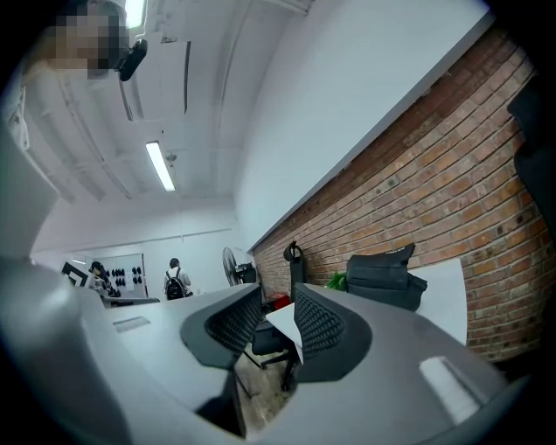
viewer distance to the surface at (218, 251)	2.85 m
distance from the surface at (245, 267) to the surface at (357, 283)	1.64 m
depth of the surface at (245, 267)	1.81 m
